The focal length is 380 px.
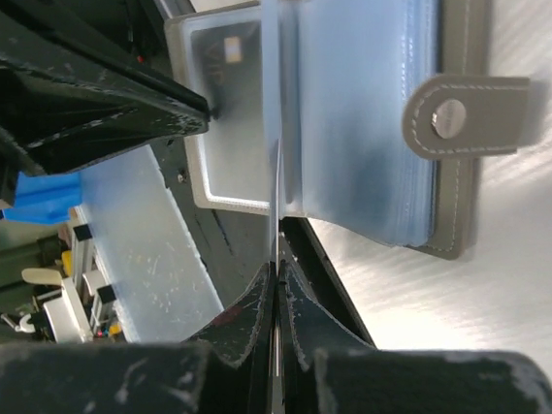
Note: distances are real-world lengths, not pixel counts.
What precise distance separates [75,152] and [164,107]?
1.90 inches

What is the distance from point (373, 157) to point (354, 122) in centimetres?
1.6

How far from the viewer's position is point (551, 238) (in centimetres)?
11.4

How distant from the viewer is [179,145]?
29.6 cm

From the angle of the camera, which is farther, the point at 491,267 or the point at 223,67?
the point at 223,67

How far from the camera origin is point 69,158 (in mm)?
180

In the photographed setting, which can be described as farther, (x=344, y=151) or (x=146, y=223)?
(x=146, y=223)

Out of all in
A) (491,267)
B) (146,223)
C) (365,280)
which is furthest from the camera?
(146,223)

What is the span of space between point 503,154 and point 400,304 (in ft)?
0.282

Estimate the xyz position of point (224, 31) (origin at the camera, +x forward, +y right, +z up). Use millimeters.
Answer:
(181, -24, 82)

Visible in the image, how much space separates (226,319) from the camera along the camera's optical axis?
0.090 m

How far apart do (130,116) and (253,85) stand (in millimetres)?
57

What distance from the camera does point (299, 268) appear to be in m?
0.222

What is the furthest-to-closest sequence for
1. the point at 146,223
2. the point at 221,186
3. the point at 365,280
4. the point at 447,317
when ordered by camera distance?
the point at 146,223 → the point at 221,186 → the point at 365,280 → the point at 447,317

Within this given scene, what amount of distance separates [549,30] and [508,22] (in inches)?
0.45

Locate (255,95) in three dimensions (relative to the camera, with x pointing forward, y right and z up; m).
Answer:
(0.179, -0.009, 0.052)

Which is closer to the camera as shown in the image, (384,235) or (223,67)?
(384,235)

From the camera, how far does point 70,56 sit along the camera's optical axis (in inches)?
5.73

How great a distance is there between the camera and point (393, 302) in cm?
17.4

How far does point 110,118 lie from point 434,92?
13.6 cm

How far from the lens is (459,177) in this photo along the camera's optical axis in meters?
0.128

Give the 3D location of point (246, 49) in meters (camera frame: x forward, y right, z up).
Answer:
(0.175, -0.013, 0.071)

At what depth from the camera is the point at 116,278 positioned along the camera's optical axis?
0.602 meters
